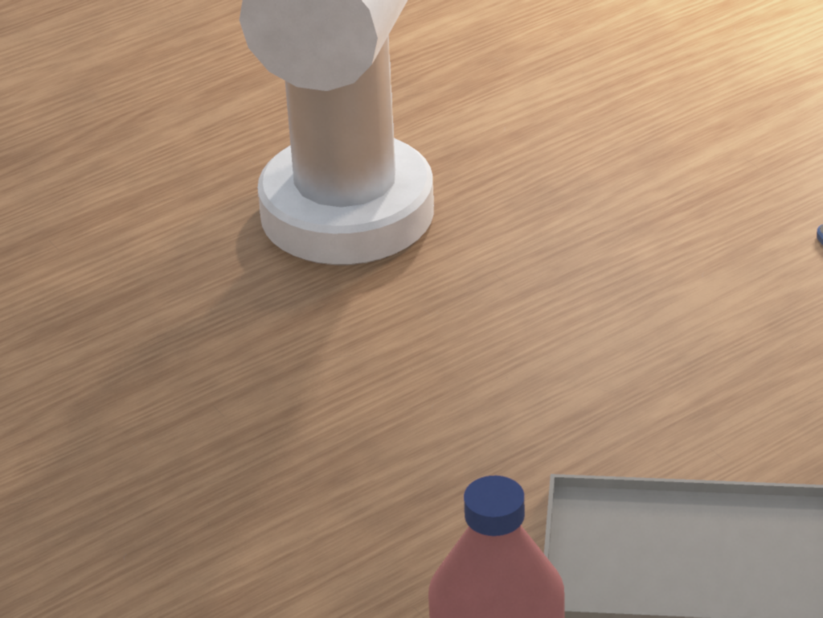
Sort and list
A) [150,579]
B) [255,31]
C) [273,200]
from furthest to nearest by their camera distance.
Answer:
[273,200] → [255,31] → [150,579]

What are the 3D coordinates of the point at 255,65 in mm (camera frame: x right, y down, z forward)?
(-126, -197, 1877)

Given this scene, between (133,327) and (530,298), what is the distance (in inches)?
10.95

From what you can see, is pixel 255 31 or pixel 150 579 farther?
pixel 255 31

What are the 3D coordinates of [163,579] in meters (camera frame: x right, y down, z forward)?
(-0.152, 0.165, 1.420)

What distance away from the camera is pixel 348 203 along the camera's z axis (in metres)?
1.657

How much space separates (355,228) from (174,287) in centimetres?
13.6

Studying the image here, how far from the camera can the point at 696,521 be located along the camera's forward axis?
1437 millimetres

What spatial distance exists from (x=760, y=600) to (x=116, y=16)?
837 mm

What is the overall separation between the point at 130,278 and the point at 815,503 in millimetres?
521

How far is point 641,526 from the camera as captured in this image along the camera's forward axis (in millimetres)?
1435

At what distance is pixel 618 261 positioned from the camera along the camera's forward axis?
1654 mm

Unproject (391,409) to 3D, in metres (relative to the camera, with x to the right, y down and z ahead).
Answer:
(-0.013, 0.067, 1.536)

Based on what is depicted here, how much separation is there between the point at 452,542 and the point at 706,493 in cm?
16.4

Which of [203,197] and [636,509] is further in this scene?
[203,197]

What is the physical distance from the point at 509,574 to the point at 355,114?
1.769 ft

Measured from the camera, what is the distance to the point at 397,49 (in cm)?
188.8

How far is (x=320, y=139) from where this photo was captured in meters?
1.626

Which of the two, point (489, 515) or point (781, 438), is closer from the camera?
point (489, 515)

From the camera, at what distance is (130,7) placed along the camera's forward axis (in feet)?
6.418

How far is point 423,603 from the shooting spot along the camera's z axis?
139.5 centimetres

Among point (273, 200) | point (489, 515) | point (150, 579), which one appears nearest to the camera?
point (489, 515)

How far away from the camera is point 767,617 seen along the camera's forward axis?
1360 mm
